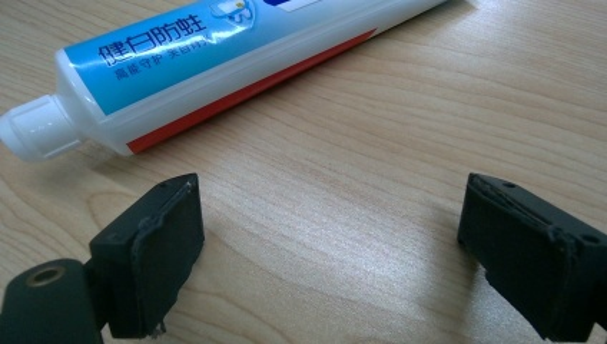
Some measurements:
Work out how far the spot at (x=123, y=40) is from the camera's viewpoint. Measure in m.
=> 0.094 meters.
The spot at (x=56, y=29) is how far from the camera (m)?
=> 0.153 meters.
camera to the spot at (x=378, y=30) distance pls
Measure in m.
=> 0.138 meters.
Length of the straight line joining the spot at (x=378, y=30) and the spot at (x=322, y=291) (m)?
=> 0.111 meters.
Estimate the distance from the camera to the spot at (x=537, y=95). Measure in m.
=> 0.130 meters.
